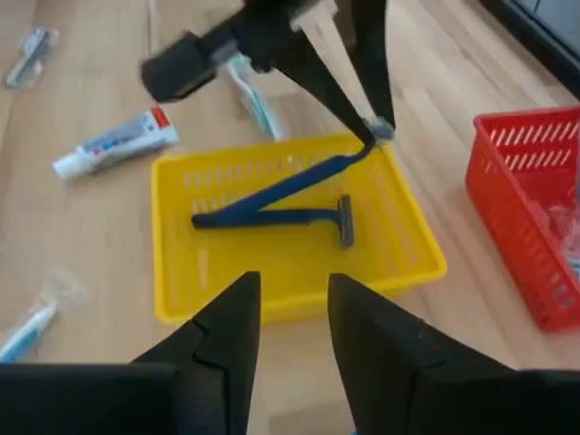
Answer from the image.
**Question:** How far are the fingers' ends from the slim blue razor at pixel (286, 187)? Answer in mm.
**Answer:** 150 mm

